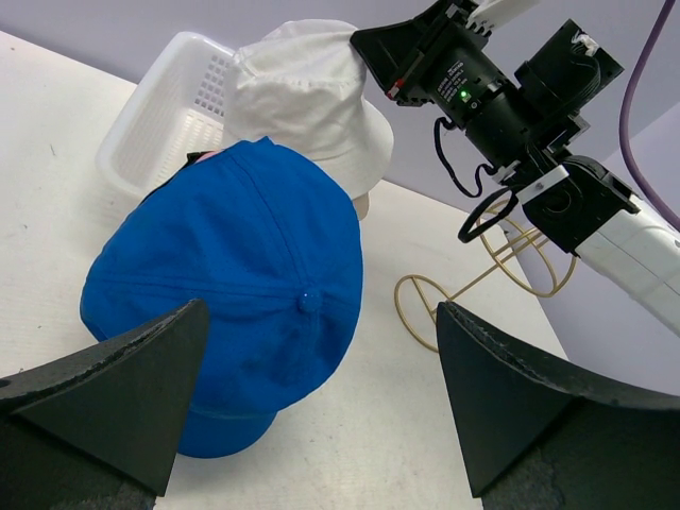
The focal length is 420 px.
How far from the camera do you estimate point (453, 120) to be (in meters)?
0.372

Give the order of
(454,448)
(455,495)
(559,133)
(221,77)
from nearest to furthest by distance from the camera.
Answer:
(559,133)
(455,495)
(454,448)
(221,77)

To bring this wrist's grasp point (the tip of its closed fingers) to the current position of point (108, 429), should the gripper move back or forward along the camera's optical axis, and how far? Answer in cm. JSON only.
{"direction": "back", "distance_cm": 6.4}

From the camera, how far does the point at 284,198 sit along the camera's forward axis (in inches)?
9.72

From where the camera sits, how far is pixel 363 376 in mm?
518

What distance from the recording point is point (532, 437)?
77 mm

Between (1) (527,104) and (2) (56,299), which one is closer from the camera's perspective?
(1) (527,104)

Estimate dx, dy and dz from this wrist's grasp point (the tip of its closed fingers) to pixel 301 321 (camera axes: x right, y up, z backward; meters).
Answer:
(-0.017, -0.019, -0.098)

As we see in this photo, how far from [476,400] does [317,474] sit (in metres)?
0.359

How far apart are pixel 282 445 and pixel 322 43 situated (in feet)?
1.327

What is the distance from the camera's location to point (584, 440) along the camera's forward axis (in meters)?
0.061

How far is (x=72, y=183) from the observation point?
1.501ft

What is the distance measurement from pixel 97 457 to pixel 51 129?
20.80 inches

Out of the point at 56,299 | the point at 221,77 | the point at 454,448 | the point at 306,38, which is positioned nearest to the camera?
the point at 56,299

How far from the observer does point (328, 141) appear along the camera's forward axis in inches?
16.79

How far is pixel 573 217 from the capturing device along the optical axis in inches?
12.64

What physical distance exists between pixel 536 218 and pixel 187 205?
26.5cm

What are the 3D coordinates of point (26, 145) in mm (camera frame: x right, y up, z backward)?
(-341, 125, -452)

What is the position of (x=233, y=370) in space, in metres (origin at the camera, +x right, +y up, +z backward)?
(-0.059, -0.062, -0.235)

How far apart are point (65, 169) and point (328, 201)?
0.361 meters

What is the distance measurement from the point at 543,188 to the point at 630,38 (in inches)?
22.23

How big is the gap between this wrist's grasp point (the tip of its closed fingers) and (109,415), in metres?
0.078

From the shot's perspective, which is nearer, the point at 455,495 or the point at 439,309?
the point at 439,309

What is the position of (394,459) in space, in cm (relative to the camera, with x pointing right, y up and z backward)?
(6.5, -22.7, -47.2)

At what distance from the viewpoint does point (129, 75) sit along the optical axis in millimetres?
609

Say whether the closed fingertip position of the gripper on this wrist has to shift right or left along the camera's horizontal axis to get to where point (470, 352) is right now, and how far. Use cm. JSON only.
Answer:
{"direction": "right", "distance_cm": 4.1}

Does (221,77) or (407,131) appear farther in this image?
(407,131)
